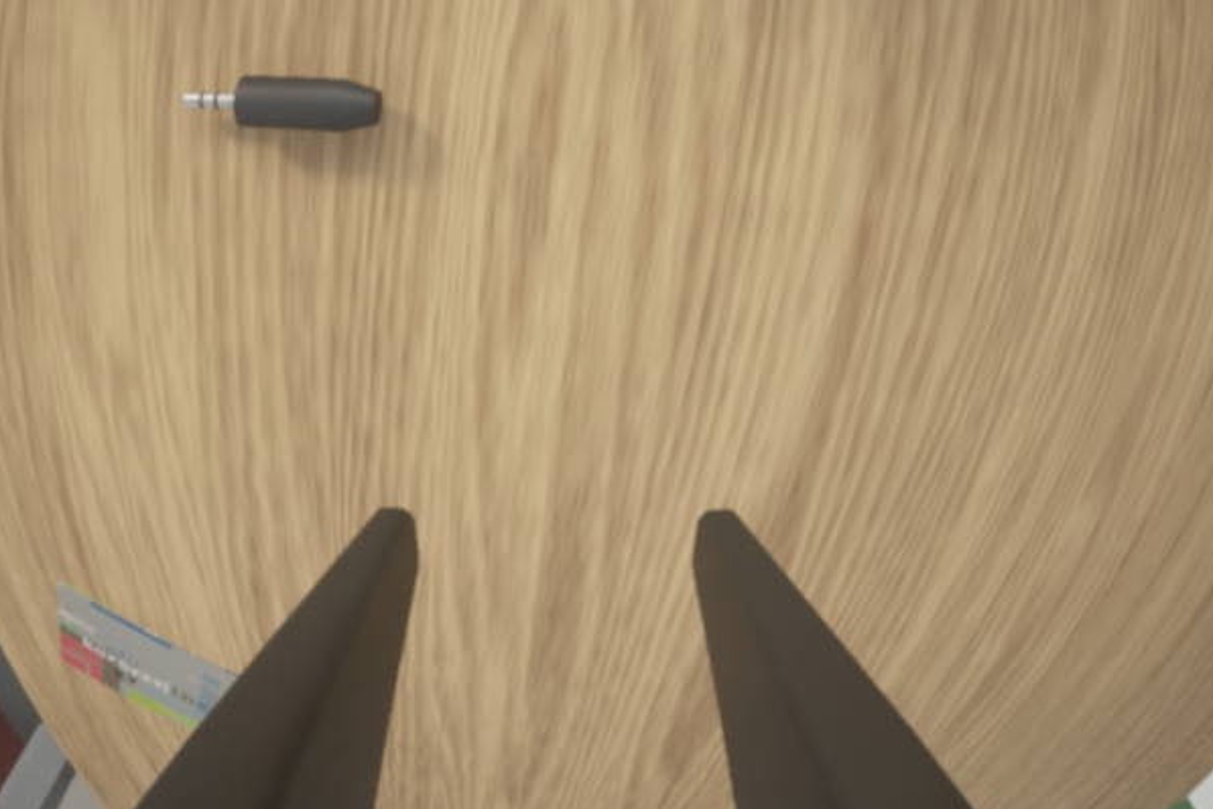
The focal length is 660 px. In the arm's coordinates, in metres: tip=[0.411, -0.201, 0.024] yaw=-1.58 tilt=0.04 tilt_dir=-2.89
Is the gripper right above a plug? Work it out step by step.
Plug: at (295, 102)
Going straight down, the gripper lands at: (553, 354)
Error right in the image ≈ -0.048 m
Error up in the image ≈ 0.055 m
Image right, in the arm's axes = (cos(yaw), sin(yaw)) = (cos(-1.58), sin(-1.58)) = (-0.009, -1.000)
Image up, in the arm's axes = (-sin(yaw), cos(yaw)) = (1.000, -0.009)
Move = error right * image right + error up * image up = -0.048 * (-0.009, -1.000) + 0.055 * (1.000, -0.009) = (0.055, 0.048) m
Target = tip + move = (0.411, -0.201) + (0.055, 0.048) = (0.466, -0.153) m
Distance to move = sqrt(0.055^2 + 0.048^2) = 0.073 m
Lined up (within 0.02 m)? 0.073 >= 0.02, so no
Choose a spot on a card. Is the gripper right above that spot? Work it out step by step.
Card: at (137, 661)
Going straight down, the gripper lands at: (553, 354)
Error right in the image ≈ -0.148 m
Error up in the image ≈ -0.121 m
Image right, in the arm's axes = (cos(yaw), sin(yaw)) = (cos(-1.58), sin(-1.58)) = (-0.009, -1.000)
Image up, in the arm's axes = (-sin(yaw), cos(yaw)) = (1.000, -0.009)
Move = error right * image right + error up * image up = -0.148 * (-0.009, -1.000) + (-0.121) * (1.000, -0.009) = (-0.120, 0.149) m
Target = tip + move = (0.411, -0.201) + (-0.120, 0.149) = (0.291, -0.052) m
Distance to move = sqrt((-0.120)^2 + 0.149^2) = 0.191 m
Lined up (within 0.02 m)? 0.191 >= 0.02, so no
